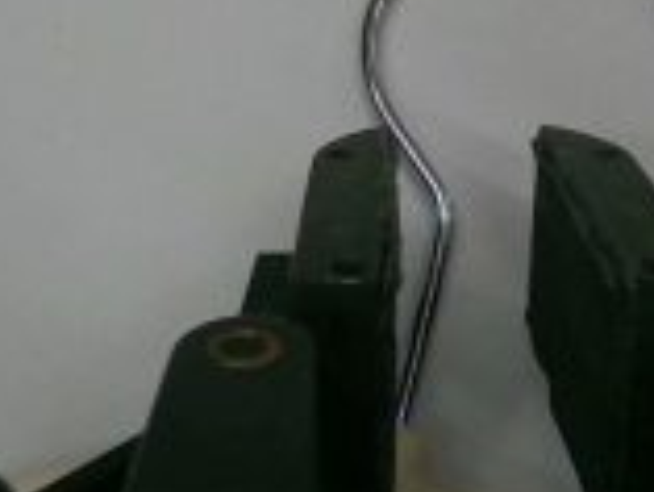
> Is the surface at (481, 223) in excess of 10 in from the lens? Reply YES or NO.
NO.
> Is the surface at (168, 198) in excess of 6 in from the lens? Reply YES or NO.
NO.
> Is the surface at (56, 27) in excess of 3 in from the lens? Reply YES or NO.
YES.
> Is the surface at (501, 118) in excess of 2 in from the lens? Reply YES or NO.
YES.
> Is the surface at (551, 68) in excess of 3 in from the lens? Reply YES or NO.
YES.
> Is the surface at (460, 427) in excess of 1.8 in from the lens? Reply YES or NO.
YES.
